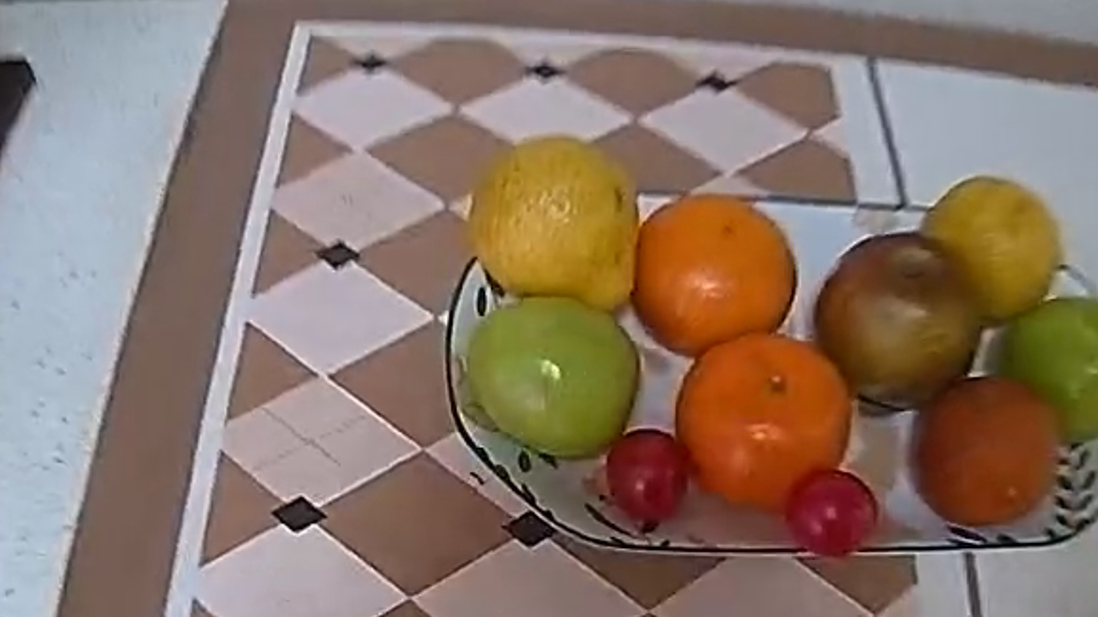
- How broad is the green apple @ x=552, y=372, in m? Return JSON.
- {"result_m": 0.059}
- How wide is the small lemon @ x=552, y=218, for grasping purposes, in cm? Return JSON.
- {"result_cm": 6.0}
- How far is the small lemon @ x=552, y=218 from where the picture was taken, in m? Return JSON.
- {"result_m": 0.405}
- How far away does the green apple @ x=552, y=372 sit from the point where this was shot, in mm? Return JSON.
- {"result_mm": 392}
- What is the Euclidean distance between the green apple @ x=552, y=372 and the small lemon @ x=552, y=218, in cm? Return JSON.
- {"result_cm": 5.5}
